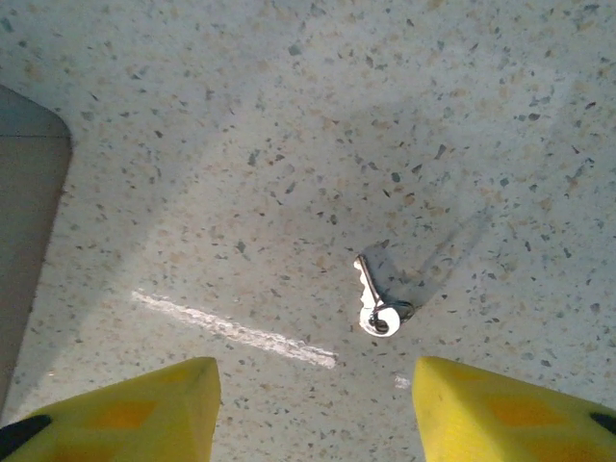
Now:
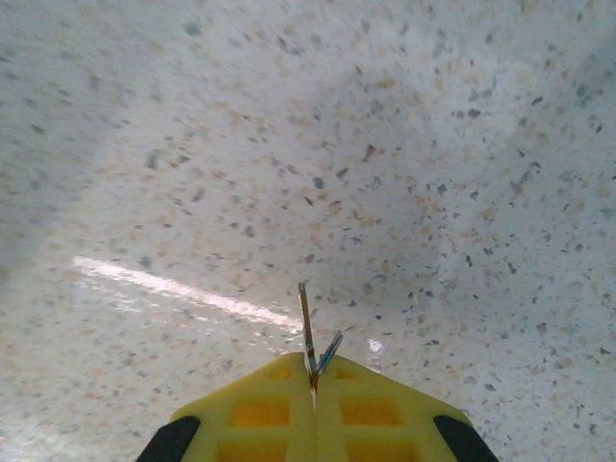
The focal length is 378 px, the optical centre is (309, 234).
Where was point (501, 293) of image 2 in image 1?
[557, 275]
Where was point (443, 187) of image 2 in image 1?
[505, 180]
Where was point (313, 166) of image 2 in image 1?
[391, 163]
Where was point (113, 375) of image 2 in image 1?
[203, 348]
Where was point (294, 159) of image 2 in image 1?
[375, 157]
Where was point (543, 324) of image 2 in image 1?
[596, 304]
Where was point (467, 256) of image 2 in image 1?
[526, 242]
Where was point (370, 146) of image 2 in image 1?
[441, 146]
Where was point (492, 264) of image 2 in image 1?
[549, 249]
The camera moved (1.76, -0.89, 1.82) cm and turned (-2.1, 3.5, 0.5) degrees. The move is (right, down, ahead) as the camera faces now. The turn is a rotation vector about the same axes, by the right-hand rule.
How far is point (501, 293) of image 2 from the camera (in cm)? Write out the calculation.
In image 1: (557, 275)
Lens distortion: small
Without the rotation = (557, 275) rotated by (2.1, -3.5, -0.5) degrees = (525, 258)
Shift in y = 258 − 293 = -35 px
Pixels from centre = 258 − 234 = 24 px
Depth = (focal length × move down − pixels from centre × move ahead) ÷ shift = (378 × (-0.89) − 24 × 1.82) ÷ (-35) = (-336.42 − 43.68) ÷ (-35) = -380.1 ÷ (-35) = 10.9 cm
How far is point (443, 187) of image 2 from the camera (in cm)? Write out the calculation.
In image 1: (505, 180)
Lens distortion: small
Without the rotation = (505, 180) rotated by (2.1, -3.5, -0.5) degrees = (477, 166)
Shift in x = 477 − 443 = 34 px
Pixels from centre = 477 − 309 = 168 px
Depth = (focal length × move right − pixels from centre × move ahead) ÷ shift = (378 × 1.76 − 168 × 1.82) ÷ 34 = (665.28 − 305.76) ÷ 34 = 359.52 ÷ 34 = 10.6 cm
